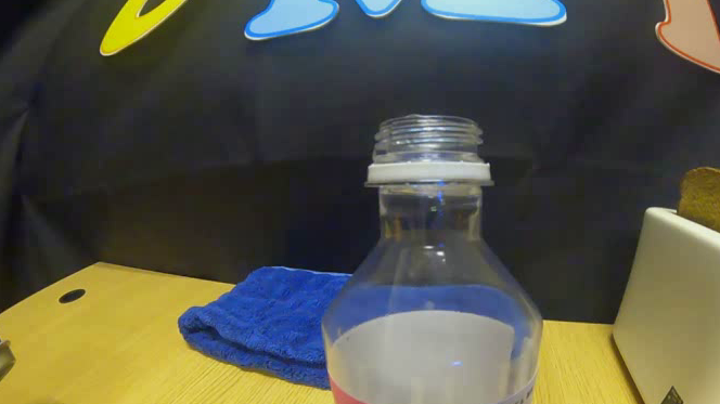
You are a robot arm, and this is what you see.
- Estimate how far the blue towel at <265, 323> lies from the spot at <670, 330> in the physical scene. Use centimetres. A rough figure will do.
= 31
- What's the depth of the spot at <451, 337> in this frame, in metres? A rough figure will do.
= 0.06
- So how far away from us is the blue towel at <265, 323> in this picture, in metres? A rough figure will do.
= 0.26
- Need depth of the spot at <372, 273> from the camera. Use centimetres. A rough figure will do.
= 8
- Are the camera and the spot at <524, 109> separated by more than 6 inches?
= Yes
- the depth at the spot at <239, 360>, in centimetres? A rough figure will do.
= 25
